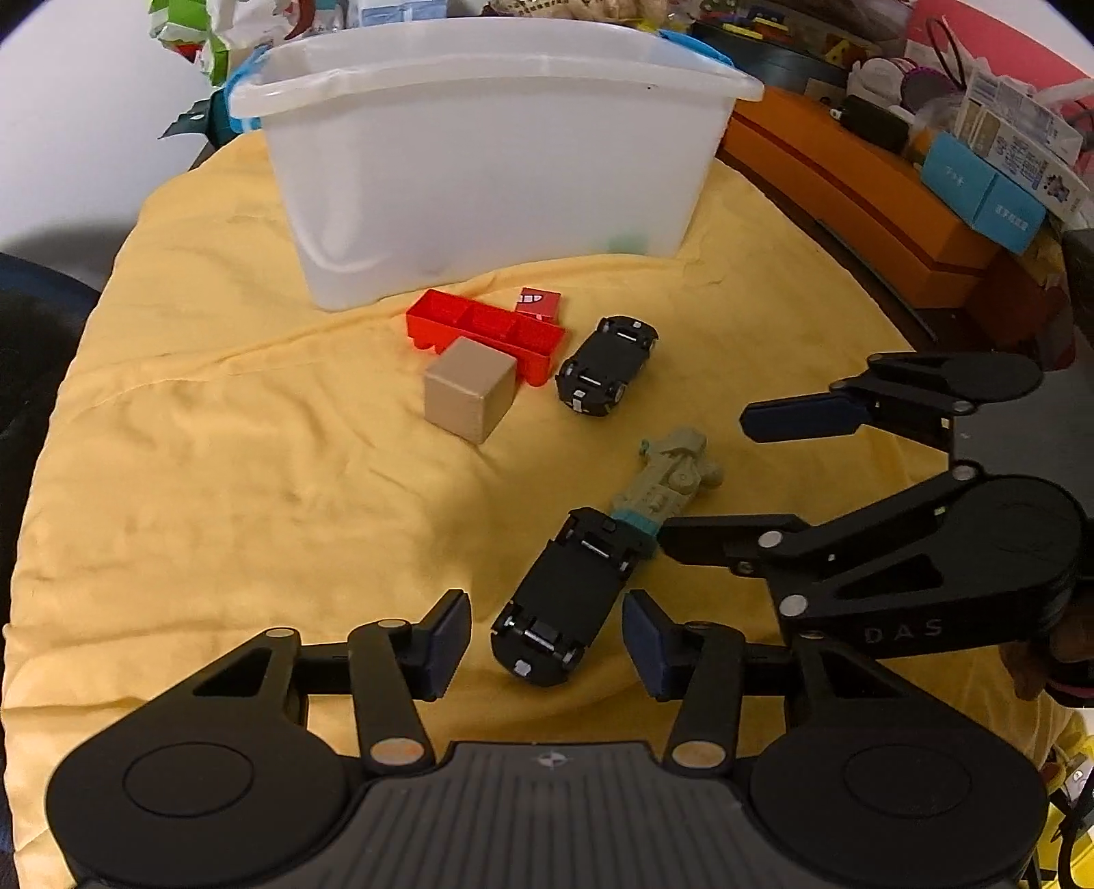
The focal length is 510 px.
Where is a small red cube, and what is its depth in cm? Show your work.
Location: (537, 304)
Endpoints: (517, 301), (559, 308)
Size in the image = sqrt((559 - 517)^2 + (308 - 301)^2) = 43 px
Actual size: about 2.1 cm
Distance = focal length * actual size / size in the image = 510 * 2.1 / 43 = 24.9 cm
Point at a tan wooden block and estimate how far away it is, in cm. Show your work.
Location: (469, 396)
Endpoints: (446, 430), (489, 346)
Size in the image = sqrt((489 - 446)^2 + (430 - 346)^2) = 94 px
Actual size: about 4.0 cm
Distance = focal length * actual size / size in the image = 510 * 4.0 / 94 = 21.7 cm
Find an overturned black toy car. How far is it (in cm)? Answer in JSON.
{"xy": [608, 365], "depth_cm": 23.2}
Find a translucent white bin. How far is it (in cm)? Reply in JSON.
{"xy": [478, 158], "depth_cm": 20.8}
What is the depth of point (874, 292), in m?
0.35
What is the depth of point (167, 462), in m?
0.20
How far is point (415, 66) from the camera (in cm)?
14.8
